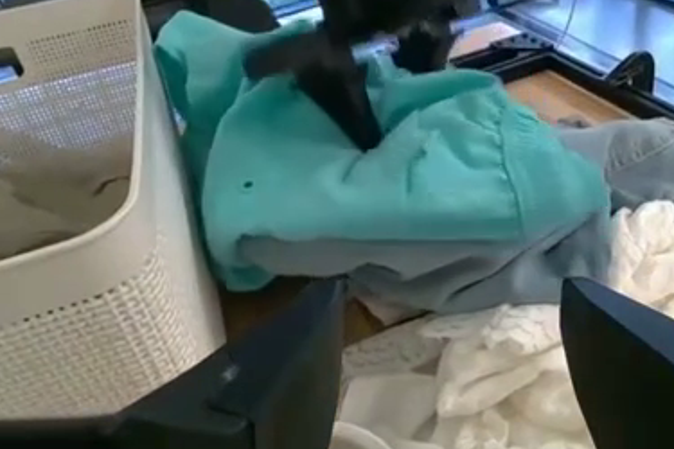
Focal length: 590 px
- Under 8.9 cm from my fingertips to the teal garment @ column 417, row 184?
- No
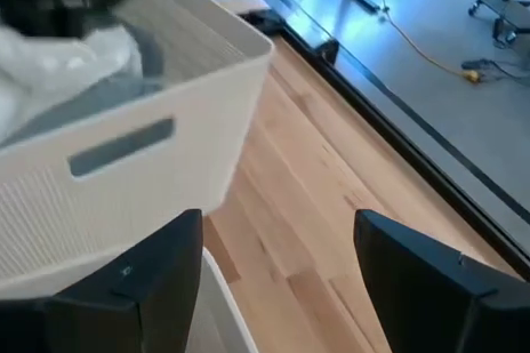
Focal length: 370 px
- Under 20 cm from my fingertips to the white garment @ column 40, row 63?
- No
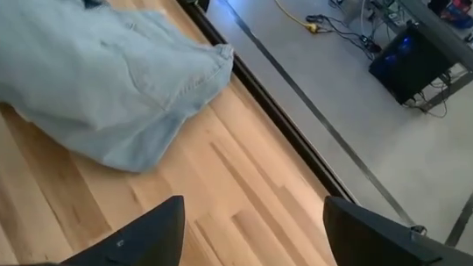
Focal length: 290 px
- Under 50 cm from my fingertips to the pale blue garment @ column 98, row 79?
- Yes
